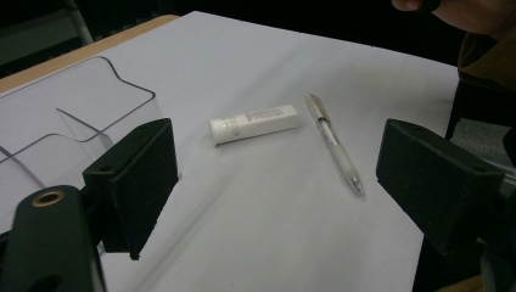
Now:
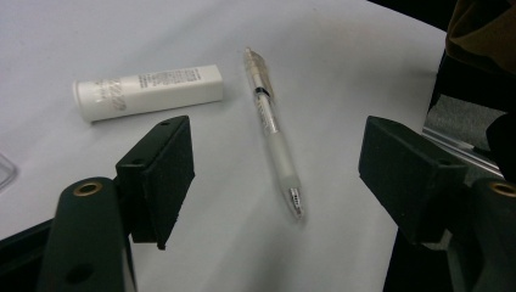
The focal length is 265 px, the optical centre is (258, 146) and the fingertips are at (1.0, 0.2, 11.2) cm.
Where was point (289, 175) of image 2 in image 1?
[350, 169]
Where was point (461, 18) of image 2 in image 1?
[467, 54]
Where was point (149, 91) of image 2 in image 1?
[253, 123]
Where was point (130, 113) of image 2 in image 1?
[240, 138]
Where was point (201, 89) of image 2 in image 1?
[284, 120]
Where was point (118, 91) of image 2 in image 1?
[235, 124]
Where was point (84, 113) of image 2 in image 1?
[214, 138]
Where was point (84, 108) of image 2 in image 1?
[216, 135]
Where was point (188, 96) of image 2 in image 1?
[276, 125]
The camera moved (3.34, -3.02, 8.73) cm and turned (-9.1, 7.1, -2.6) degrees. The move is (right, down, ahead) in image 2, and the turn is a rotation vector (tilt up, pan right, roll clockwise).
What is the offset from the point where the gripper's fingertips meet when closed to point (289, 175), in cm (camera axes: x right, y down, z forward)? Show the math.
Same point in image 1: (350, 169)
Lens distortion: small
Corrected for the turn = (350, 169) rotated by (9.1, -7.1, 2.6) degrees = (314, 130)
Disparity in y = 130 − 175 = -45 px
Pixels from centre = 130 − 146 = -16 px
Depth = (focal length × move down − pixels from centre × move ahead) ÷ disparity = (265 × (-3.02) − (-16) × 8.73) ÷ (-45) = (-800.3 − (-139.68)) ÷ (-45) = -660.62 ÷ (-45) = 14.7 cm
Right of the camera = (x − centre x) × depth ÷ focal length = (289 − 258) × 14.7 ÷ 265 = 1.7 cm
Down from the camera = (y − centre y) × depth ÷ focal length = (175 − 146) × 14.7 ÷ 265 = 1.6 cm
From the fingertips = (right, down, depth) − fingertips = (1.7, 1.6, 14.7) − (1.0, 0.2, 11.2) = (0.7, 1.4, 3.5) cm
Between the fingers? no
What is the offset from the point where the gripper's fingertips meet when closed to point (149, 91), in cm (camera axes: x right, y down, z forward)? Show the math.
Same point in image 1: (253, 123)
Lens distortion: small
Corrected for the turn = (253, 123) rotated by (9.1, -7.1, 2.6) degrees = (221, 78)
Disparity in x = 221 − 149 = 72 px
Pixels from centre = 221 − 258 = -37 px
Depth = (focal length × move right − pixels from centre × move ahead) ÷ disparity = (265 × 3.34 − (-37) × 8.73) ÷ 72 = (885.1 − (-323.01)) ÷ 72 = 1208.11 ÷ 72 = 16.8 cm
Right of the camera = (x − centre x) × depth ÷ focal length = (149 − 258) × 16.8 ÷ 265 = -6.9 cm
Down from the camera = (y − centre y) × depth ÷ focal length = (91 − 146) × 16.8 ÷ 265 = -3.5 cm
From the fingertips = (right, down, depth) − fingertips = (-6.9, -3.5, 16.8) − (1.0, 0.2, 11.2) = (-7.9, -3.7, 5.6) cm
Between the fingers? no
